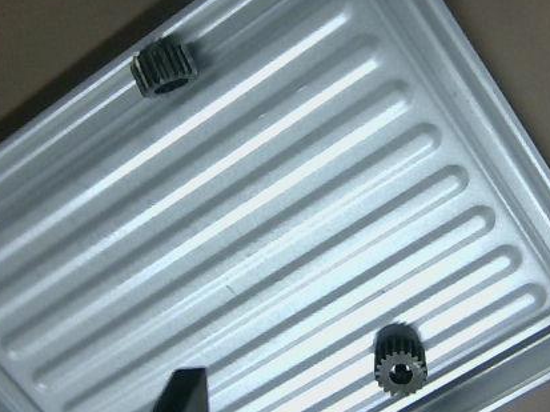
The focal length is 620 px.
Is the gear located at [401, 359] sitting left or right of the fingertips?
Right
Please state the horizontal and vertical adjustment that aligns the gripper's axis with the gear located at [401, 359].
Right 0.010 m, down 0.034 m
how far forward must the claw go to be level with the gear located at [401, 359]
0.086 m
